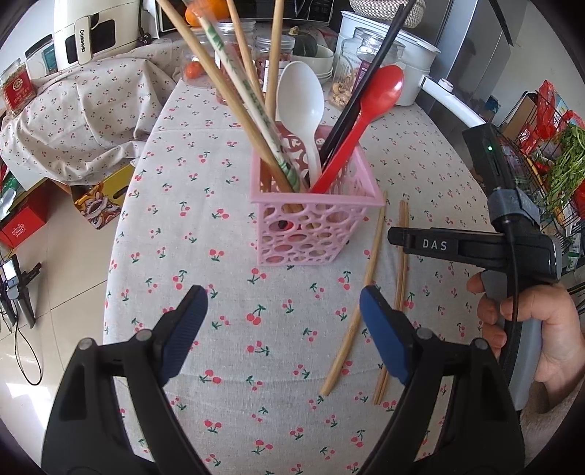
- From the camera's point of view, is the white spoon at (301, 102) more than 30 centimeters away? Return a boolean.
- False
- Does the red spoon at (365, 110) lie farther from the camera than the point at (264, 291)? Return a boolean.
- False
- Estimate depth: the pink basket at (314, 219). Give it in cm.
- About 13.8 centimeters.
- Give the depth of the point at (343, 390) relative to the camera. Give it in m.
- About 0.146 meters.
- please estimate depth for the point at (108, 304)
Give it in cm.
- About 15.7 centimeters.
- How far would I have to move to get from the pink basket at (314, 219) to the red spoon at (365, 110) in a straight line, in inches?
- About 3.4 inches.
